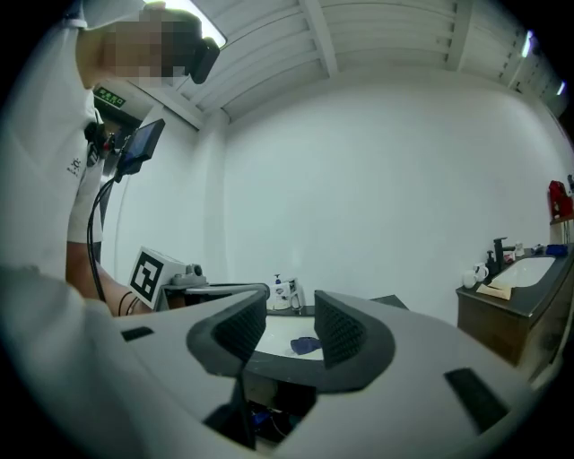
Can you tell how far the dark blue cloth is from the camera? In centimetres, please. Round it. Write "unknown" for anything that's not in the picture.
48 centimeters
Is it the case that point (299, 238) lies farther from the camera than point (341, 250)? True or false?
true
please estimate depth for point (388, 122)
In centimetres, please. Round it.
69 centimeters
